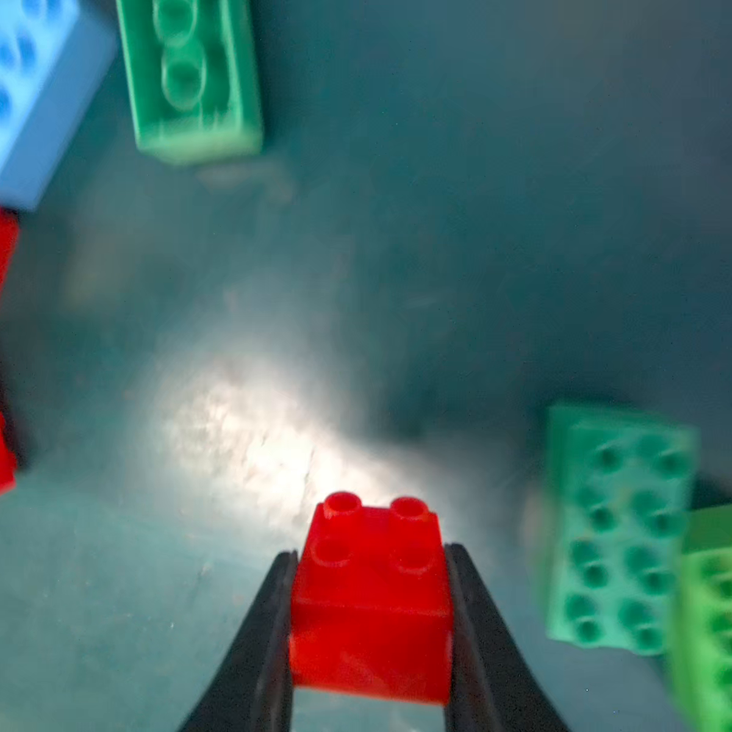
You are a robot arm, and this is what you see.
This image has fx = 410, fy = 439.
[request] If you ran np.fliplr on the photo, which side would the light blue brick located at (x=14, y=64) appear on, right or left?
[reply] right
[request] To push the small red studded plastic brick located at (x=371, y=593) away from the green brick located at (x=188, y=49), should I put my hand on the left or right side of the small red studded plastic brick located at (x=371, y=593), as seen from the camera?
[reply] left
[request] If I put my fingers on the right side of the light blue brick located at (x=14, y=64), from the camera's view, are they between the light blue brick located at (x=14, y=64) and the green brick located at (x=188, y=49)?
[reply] yes
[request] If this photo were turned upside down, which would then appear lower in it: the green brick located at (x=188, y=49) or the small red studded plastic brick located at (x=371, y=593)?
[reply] the green brick
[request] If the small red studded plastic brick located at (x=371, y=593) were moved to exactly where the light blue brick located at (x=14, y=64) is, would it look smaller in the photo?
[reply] yes
